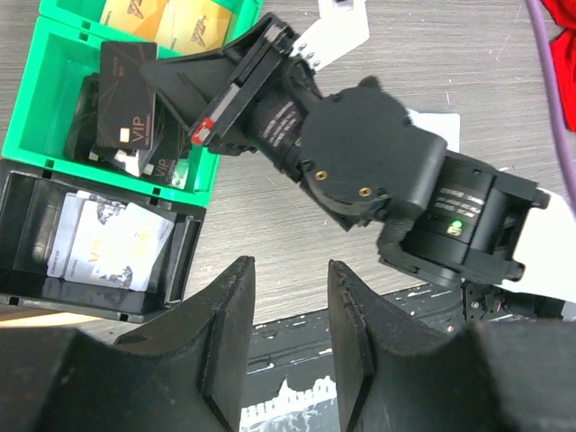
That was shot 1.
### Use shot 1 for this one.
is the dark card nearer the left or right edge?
left

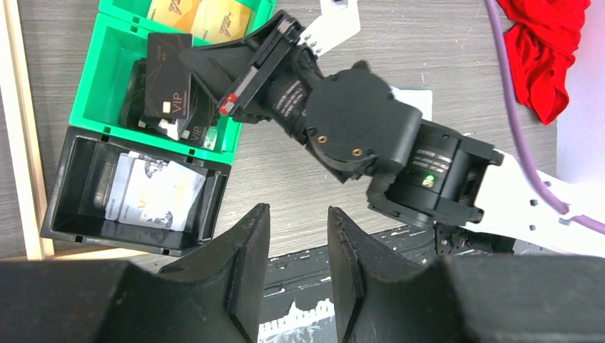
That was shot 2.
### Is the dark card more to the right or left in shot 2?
left

